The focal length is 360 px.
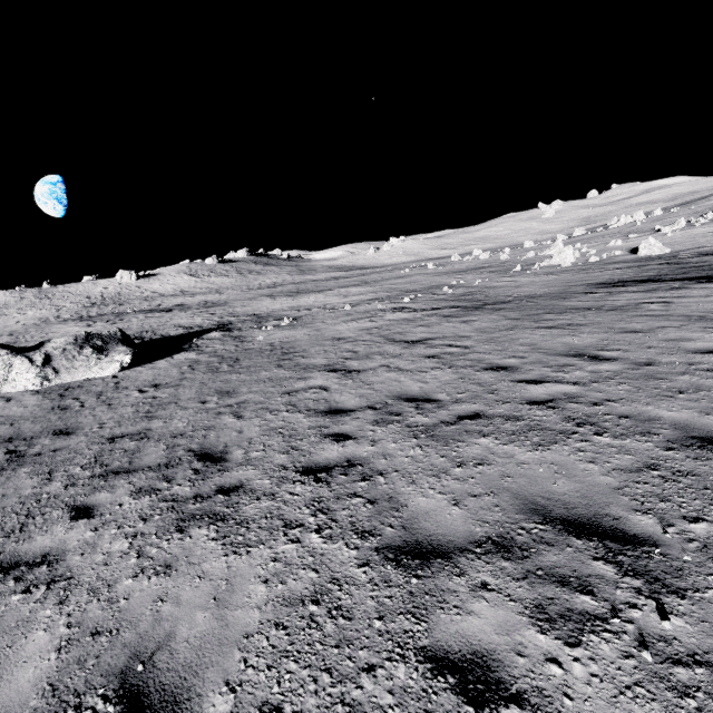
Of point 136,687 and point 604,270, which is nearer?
point 136,687

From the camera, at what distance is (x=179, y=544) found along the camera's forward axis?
438 cm

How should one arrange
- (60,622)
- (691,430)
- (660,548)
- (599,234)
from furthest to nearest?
(599,234)
(691,430)
(60,622)
(660,548)

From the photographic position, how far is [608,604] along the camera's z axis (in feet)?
9.34

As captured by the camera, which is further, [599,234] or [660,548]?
[599,234]

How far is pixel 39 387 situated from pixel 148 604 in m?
15.9

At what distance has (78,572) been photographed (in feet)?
13.8

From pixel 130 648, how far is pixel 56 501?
4059mm

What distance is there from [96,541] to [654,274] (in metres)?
23.1

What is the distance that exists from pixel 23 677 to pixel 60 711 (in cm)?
65

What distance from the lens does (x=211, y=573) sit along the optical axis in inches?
151

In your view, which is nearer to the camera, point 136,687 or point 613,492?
point 136,687

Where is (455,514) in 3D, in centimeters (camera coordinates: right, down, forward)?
(113, 180, 407)

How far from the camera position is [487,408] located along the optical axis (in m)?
6.49

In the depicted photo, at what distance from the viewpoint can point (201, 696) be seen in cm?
270

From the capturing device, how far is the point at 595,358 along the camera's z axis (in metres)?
8.02

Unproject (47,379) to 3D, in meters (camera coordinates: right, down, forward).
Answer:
(-13.15, 0.97, 15.16)

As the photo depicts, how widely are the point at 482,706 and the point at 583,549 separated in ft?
5.61

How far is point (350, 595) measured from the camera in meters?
3.30

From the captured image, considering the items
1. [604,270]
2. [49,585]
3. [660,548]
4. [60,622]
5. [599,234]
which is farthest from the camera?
[599,234]

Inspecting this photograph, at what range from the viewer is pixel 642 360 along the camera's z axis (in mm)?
7461

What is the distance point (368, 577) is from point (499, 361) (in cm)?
670

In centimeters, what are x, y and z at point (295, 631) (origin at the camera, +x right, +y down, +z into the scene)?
(-52, 236, 307)
